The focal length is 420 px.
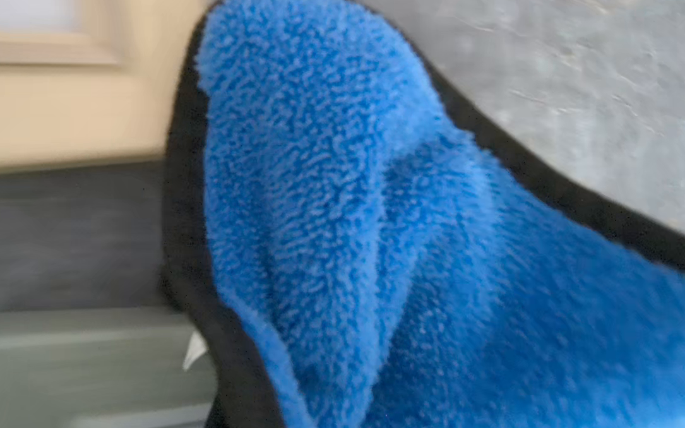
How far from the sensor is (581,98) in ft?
0.700

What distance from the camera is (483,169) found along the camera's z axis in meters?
0.090

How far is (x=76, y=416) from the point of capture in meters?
0.093

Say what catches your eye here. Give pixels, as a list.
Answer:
- cloth (387, 260)

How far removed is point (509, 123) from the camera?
0.183 meters

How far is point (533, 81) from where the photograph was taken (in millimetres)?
191

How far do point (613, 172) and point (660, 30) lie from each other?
84mm

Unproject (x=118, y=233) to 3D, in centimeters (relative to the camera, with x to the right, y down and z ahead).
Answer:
(-5.5, 0.5, 9.6)

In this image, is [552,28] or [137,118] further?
[552,28]

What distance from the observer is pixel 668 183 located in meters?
0.269

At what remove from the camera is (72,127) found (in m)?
0.074

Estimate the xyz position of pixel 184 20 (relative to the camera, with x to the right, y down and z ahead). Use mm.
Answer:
(-34, -39, 85)

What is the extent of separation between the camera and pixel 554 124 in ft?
0.661

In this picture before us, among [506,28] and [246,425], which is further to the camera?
[506,28]

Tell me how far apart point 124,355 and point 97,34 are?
0.229 feet

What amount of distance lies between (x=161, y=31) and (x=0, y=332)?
0.071 m

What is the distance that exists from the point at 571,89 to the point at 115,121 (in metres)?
0.198

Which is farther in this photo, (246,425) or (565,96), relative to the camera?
(565,96)
